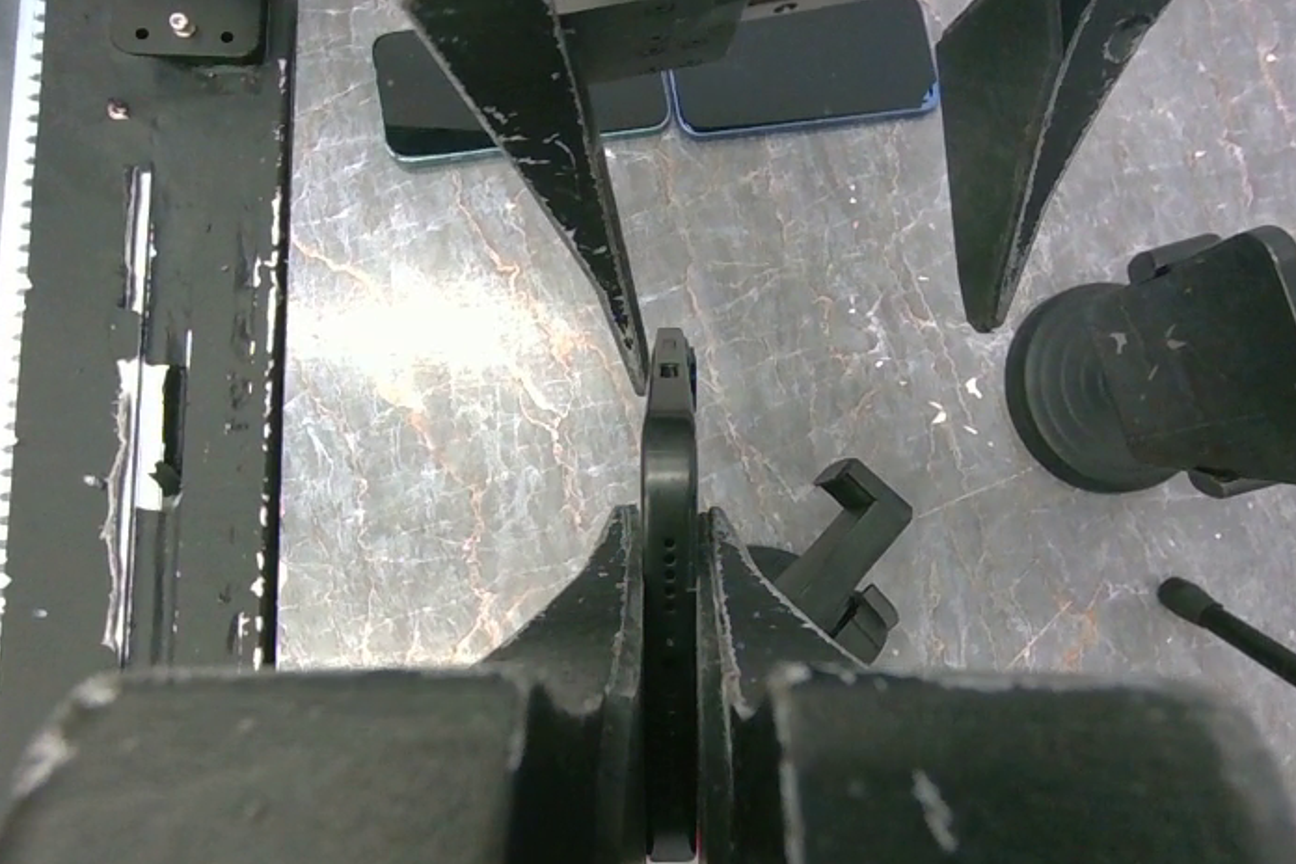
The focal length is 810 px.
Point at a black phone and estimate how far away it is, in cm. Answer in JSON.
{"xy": [432, 125], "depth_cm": 40.8}
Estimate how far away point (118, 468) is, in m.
0.38
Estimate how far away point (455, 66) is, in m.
0.13
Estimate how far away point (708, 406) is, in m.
0.41
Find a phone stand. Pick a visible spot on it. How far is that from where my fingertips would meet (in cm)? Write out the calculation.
Where the fingertips would meet: pixel (674, 521), depth ≈ 15.0 cm
Phone stand: pixel (1172, 371), depth ≈ 27.1 cm
Ahead = object depth − fingertip depth = 27.1 − 15.0 = 12.1 cm
Right of the fingertips ≈ 16.7 cm
Down from the fingertips ≈ -3.7 cm
Straight-line distance = √(ahead² + right² + down²) = √(12.1² + 16.7² + (-3.7)²) = 21.0 cm
